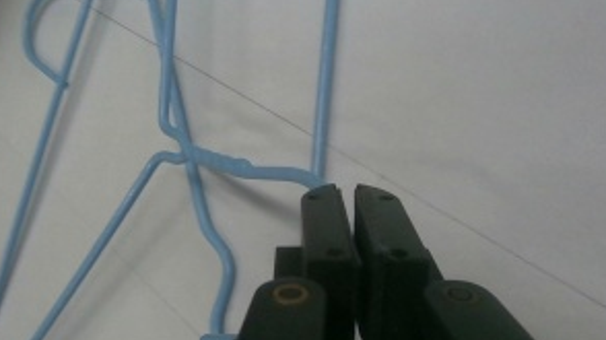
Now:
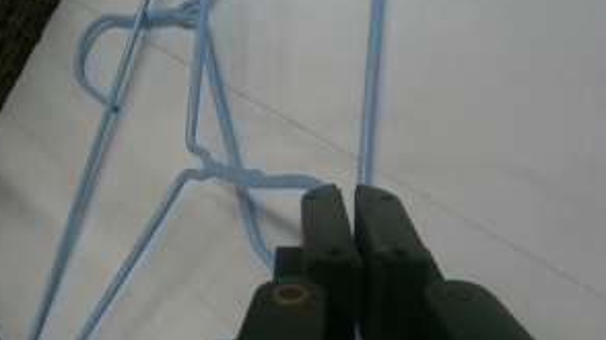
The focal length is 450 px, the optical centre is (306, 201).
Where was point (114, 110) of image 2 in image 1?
[66, 87]
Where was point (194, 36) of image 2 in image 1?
[147, 5]
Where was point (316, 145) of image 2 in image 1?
[273, 124]
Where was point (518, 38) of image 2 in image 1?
[487, 4]
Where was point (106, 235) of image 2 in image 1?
[58, 222]
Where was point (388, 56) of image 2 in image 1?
[349, 26]
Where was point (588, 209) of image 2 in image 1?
[558, 192]
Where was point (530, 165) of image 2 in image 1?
[498, 145]
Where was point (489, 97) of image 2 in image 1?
[455, 70]
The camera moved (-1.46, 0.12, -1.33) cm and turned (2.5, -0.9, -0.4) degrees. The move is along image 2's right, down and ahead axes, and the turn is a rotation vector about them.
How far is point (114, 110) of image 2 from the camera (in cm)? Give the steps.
In image 1: (66, 87)
Lens distortion: small
Corrected for the turn = (66, 87) rotated by (-2.5, 0.9, 0.4) degrees = (78, 107)
Disparity in x = 78 - 114 = -36 px
Pixels from centre = 78 - 306 = -228 px
Depth = (focal length * move right - pixels from centre * move ahead) / disparity = (450 * (-1.46) - (-228) * (-1.33)) / (-36) = (-657 - 303.24) / (-36) = -960.24 / (-36) = 26.7 cm
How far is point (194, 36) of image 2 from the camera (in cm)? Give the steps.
In image 1: (147, 5)
Lens distortion: small
Corrected for the turn = (147, 5) rotated by (-2.5, 0.9, 0.4) degrees = (159, 28)
Disparity in x = 159 - 194 = -35 px
Pixels from centre = 159 - 306 = -147 px
Depth = (focal length * move right - pixels from centre * move ahead) / disparity = (450 * (-1.46) - (-147) * (-1.33)) / (-35) = (-657 - 195.51) / (-35) = -852.51 / (-35) = 24.4 cm
